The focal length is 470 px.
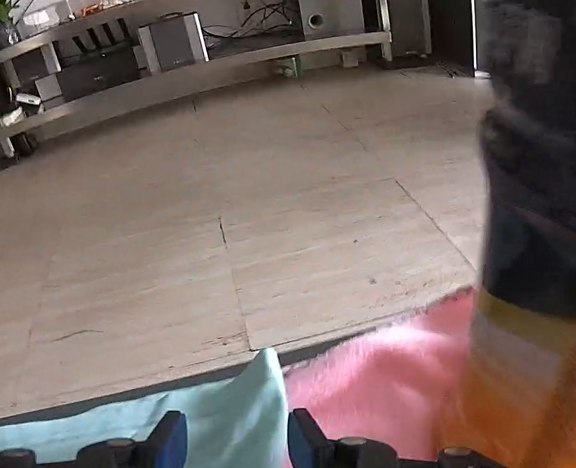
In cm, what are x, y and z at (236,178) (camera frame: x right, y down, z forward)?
(-14.2, -15.7, 132.7)

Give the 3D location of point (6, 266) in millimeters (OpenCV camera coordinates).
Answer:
(-762, 67, 1139)

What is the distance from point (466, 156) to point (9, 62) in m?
1.763

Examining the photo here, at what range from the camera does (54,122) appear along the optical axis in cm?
192.3

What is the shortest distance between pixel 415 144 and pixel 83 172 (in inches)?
43.65

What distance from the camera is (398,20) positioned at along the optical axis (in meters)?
1.872

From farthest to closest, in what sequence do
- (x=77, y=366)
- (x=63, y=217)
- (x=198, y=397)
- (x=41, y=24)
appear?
1. (x=41, y=24)
2. (x=63, y=217)
3. (x=77, y=366)
4. (x=198, y=397)

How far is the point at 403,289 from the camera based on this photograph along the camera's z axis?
0.869 metres

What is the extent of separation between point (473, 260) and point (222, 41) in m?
1.470

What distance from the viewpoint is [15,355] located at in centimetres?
84.1

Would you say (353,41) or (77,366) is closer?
(77,366)

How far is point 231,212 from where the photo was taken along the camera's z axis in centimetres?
118.0

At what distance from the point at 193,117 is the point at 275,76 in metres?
0.474

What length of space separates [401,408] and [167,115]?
1876 millimetres

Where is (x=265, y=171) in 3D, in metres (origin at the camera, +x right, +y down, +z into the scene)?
(-0.060, -0.177, 1.338)

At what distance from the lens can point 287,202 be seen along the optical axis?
1180mm

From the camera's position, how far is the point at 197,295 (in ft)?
3.042

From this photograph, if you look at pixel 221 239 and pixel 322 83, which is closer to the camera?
pixel 221 239

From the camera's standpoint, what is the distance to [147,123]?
1.864 m

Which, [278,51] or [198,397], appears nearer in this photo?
[198,397]

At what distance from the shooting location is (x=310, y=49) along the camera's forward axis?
1845 millimetres

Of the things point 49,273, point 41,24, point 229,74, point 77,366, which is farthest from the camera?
point 229,74

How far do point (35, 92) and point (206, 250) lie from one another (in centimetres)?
131.1
